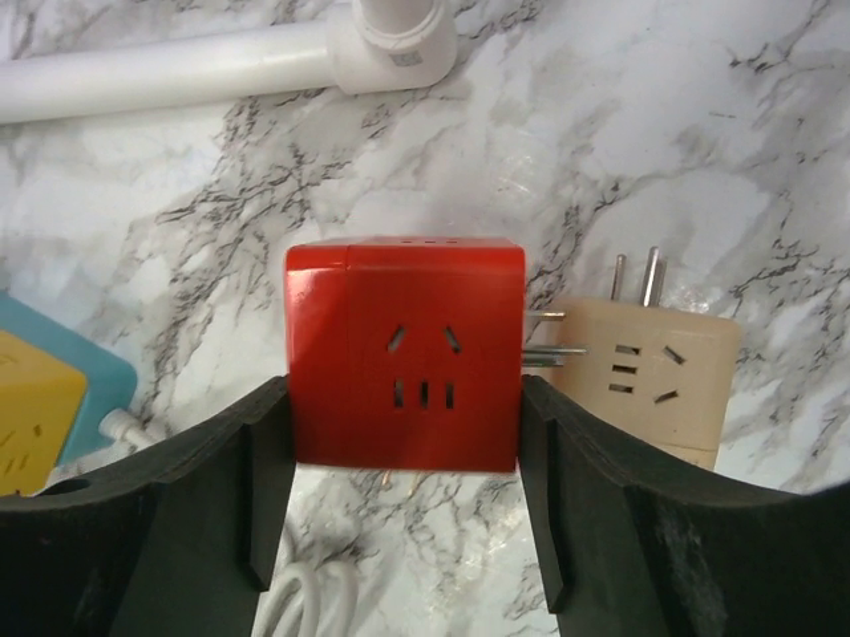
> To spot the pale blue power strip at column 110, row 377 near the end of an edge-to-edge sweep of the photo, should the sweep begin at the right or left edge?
right
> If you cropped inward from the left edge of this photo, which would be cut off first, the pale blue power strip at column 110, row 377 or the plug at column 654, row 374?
the pale blue power strip
